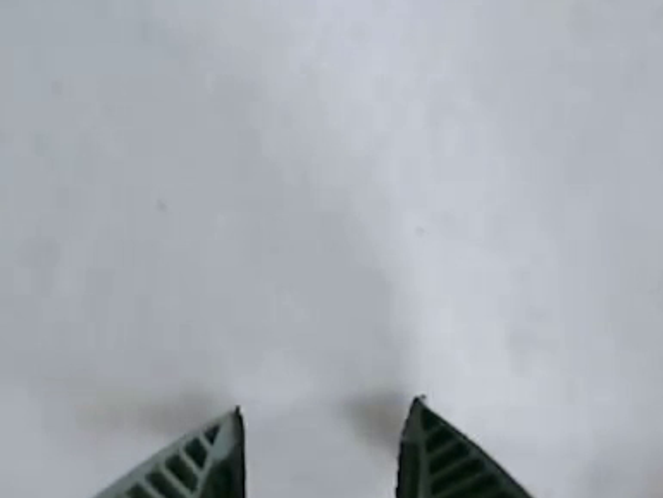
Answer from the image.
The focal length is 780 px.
Q: At what distance from the camera does the surface at [355, 99] appear (mm)?
A: 132
Q: Give the depth of the surface at [312, 150] relative to the camera. Measure in mm.
A: 132
Q: The surface at [355, 99] from the surface at [243, 102], distance (mm)?
A: 19
Q: Measure the surface at [288, 180] to the surface at [245, 149], straight line. Measure in mm.
A: 9
Q: How far is the surface at [243, 102] from where the picture was taken (mm)?
A: 130
Q: Depth of the surface at [278, 230] from the viewer (mm)?
A: 133
Q: Work out how far the surface at [305, 326] is from the camera's viewpoint. Measure in mm.
A: 136
Q: Give the 3D distance separating the surface at [312, 150] and the surface at [305, 326]. Measure in mm.
A: 30
